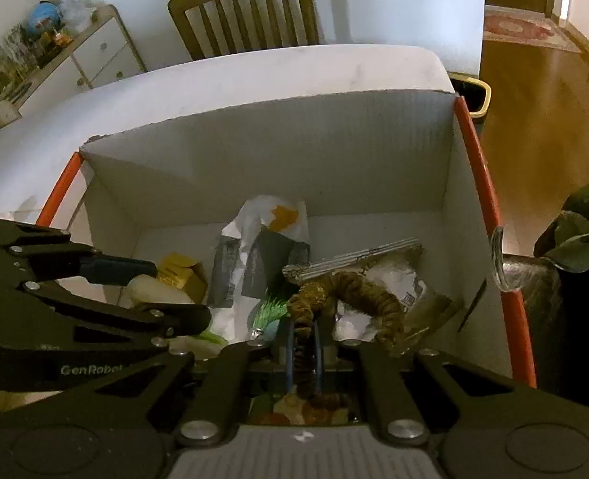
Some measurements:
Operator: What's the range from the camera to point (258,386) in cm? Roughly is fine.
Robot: Around 9 cm.
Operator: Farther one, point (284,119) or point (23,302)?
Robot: Point (284,119).
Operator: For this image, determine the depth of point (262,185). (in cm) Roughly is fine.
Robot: Around 26 cm.
